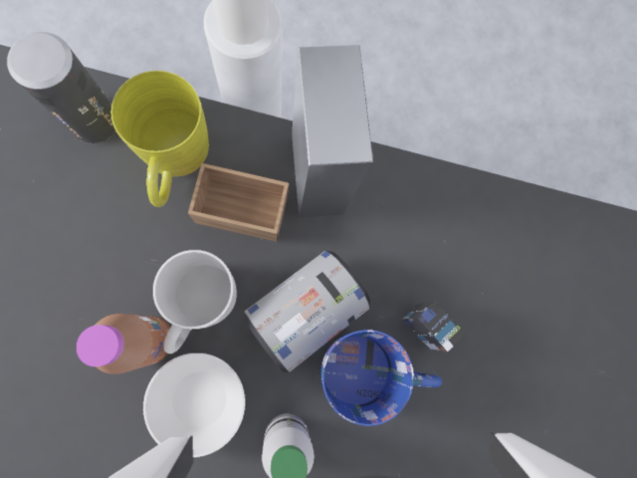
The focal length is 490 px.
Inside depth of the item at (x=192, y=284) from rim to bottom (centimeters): 7.5
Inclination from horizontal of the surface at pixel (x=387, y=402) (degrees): 85
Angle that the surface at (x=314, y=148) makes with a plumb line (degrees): 89
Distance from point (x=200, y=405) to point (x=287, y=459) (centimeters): 14.3
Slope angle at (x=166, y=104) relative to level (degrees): 86
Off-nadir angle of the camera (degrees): 11
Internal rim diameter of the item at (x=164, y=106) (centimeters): 8.0
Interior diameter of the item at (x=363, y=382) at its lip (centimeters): 8.1
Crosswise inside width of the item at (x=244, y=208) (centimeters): 4.7
